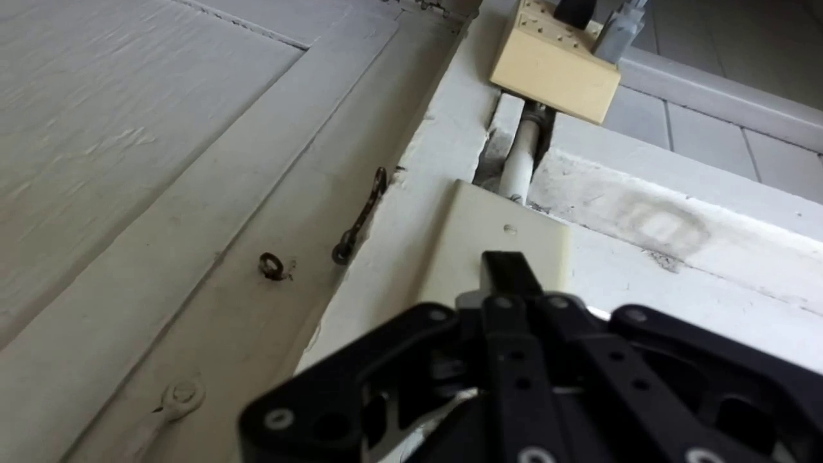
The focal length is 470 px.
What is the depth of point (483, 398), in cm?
9.1
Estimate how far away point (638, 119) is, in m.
0.461
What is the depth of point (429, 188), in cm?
25.9
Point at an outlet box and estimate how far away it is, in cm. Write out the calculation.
Pixel: (550, 69)
Endpoints: (503, 36), (618, 82)
Size in pixels = √((618 - 503)² + (82 - 36)²) = 124 px
Real size ≈ 8.7 cm
Distance from the camera = focal length · real size / size in pixels = 470 · 8.7 / 124 = 33.0 cm
